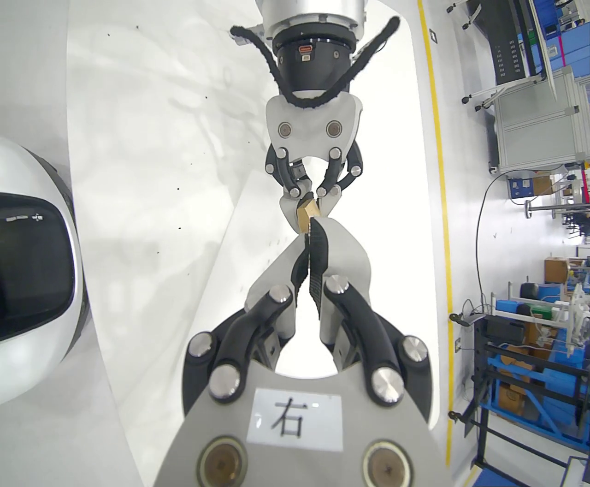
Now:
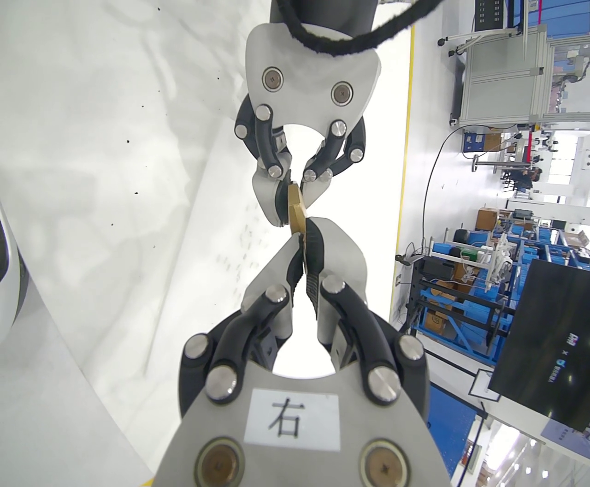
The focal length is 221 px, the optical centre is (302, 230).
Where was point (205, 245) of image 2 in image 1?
[232, 275]
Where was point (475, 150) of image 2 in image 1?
[524, 195]
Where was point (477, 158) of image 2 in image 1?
[529, 204]
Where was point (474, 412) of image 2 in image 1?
out of view
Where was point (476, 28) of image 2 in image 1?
[499, 82]
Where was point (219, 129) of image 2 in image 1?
[248, 178]
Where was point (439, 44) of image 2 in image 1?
[464, 102]
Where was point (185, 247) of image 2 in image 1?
[214, 275]
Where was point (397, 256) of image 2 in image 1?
[452, 315]
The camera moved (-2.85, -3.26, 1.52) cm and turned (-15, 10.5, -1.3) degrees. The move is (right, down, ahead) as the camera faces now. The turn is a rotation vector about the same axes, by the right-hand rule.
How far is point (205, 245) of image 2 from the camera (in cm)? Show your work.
In image 1: (232, 275)
Lens distortion: small
Without the rotation = (232, 275) rotated by (15, -10.5, 1.3) degrees = (185, 215)
Disparity in y = 215 - 245 = -30 px
Pixels from centre = 215 - 230 = -15 px
Depth = (focal length · move down - pixels from centre · move ahead) / disparity = (221 · (-3.26) - (-15) · 1.52) / (-30) = (-720.46 - (-22.8)) / (-30) = -697.66 / (-30) = 23.3 cm
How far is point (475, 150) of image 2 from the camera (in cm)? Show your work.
In image 1: (524, 195)
Lens distortion: too large to triangulate
Depth by eye ≈ 313.2 cm
